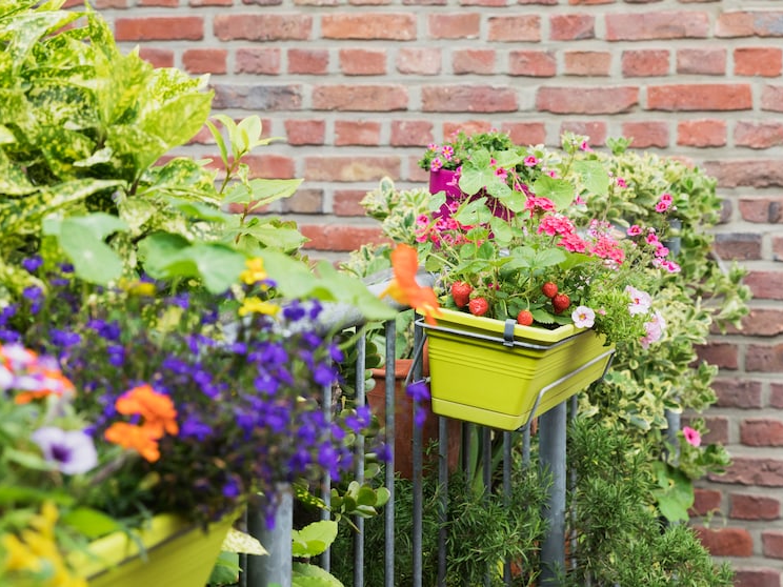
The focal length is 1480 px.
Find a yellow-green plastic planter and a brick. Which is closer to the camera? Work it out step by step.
Yellow-green plastic planter: at (508, 367), depth ~ 187.9 cm
Brick: at (769, 472), depth ~ 312.0 cm
Compare the depths: 187.9 < 312.0
Closer: yellow-green plastic planter
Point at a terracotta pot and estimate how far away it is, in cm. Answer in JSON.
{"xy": [408, 424], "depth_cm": 223.5}
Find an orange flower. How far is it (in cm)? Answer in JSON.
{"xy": [409, 284], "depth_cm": 137.0}
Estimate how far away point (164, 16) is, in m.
3.168
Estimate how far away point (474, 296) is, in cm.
193.0
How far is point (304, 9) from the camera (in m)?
3.122
